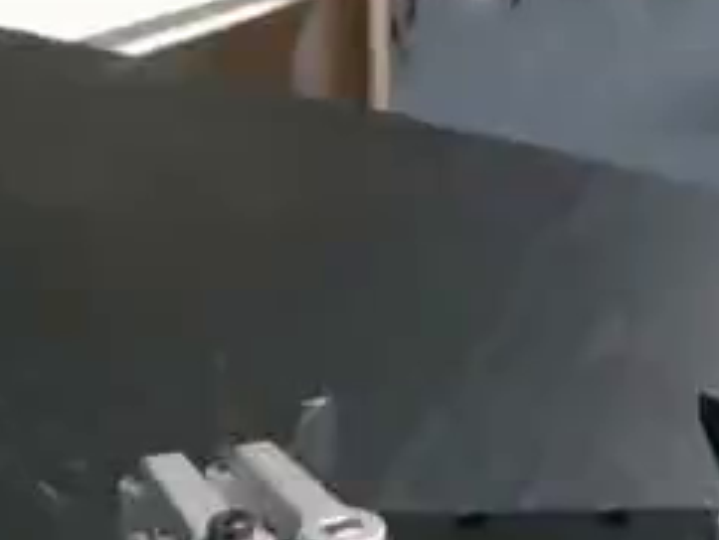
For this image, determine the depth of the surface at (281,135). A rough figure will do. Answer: Approx. 69 centimetres
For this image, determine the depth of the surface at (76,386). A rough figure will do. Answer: Approx. 43 centimetres
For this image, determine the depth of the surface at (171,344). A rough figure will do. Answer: Approx. 46 centimetres
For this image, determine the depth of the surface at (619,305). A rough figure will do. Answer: Approx. 49 centimetres
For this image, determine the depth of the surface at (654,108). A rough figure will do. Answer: Approx. 334 centimetres
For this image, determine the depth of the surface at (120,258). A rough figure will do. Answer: Approx. 53 centimetres
